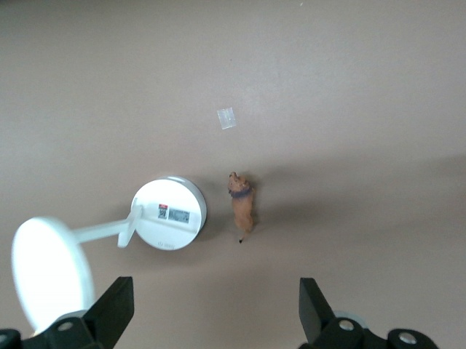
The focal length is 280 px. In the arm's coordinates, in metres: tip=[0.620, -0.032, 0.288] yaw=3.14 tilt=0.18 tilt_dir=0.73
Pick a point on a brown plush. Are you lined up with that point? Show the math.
Brown plush: at (240, 189)
Spot straight below the gripper: (250, 186)
Error right in the image ~ -0.013 m
Error up in the image ~ -0.001 m
Image right, in the arm's axes = (cos(yaw), sin(yaw)) = (cos(3.14), sin(3.14)) = (-1.000, 0.002)
Image up, in the arm's axes = (-sin(yaw), cos(yaw)) = (-0.002, -1.000)
Move = error right * image right + error up * image up = -0.013 * (-1.000, 0.002) + (-0.001) * (-0.002, -1.000) = (0.013, 0.001) m
Target = tip + move = (0.620, -0.032) + (0.013, 0.001) = (0.633, -0.031) m
Distance to move = sqrt(0.013**2 + 0.001**2) = 0.013 m
Lined up (within 0.02 m)? 0.013 < 0.02, so yes
